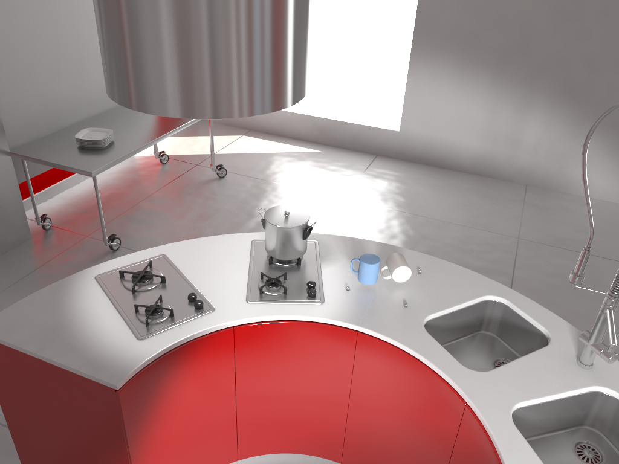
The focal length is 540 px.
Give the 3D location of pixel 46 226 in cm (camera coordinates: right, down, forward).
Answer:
(-198, -4, 404)

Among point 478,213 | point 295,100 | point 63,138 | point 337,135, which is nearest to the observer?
point 295,100

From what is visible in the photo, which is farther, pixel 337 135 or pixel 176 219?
pixel 337 135

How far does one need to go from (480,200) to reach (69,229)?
3.48 meters

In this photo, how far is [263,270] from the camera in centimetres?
221

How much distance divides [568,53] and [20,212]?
452cm

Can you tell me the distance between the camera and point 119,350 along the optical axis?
5.86 ft

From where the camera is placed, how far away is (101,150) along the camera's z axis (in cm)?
370

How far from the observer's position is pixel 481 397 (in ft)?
5.53

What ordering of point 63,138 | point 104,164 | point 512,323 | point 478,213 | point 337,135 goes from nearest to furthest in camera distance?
point 512,323
point 104,164
point 63,138
point 478,213
point 337,135

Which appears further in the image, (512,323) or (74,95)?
(74,95)

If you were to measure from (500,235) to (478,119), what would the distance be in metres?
1.34

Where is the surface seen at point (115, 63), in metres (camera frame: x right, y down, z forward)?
(-0.54, -0.47, 1.50)

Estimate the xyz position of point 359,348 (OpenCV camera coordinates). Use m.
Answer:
(0.19, 0.43, 1.99)

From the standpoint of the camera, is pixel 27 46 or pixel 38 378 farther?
pixel 27 46

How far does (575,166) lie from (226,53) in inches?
174

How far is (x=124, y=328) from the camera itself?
1879mm

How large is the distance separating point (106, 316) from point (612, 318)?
1.68 meters

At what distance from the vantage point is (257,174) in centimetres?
510

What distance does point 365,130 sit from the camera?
5567mm

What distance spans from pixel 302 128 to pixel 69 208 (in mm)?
2569

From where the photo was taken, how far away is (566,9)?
14.4 feet

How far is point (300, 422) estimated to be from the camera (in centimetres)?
228
